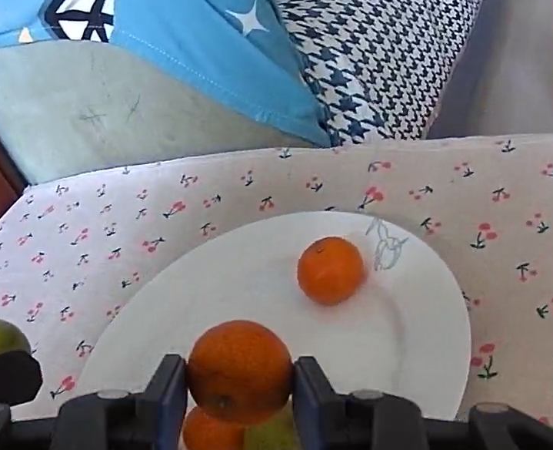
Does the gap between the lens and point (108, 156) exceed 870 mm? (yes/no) no
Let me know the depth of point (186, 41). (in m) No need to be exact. 0.37 m
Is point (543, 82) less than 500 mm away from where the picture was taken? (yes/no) no
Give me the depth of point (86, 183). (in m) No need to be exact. 0.50 m
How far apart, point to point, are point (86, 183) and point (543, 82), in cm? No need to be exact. 84 cm
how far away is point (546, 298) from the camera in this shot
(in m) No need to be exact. 0.24 m
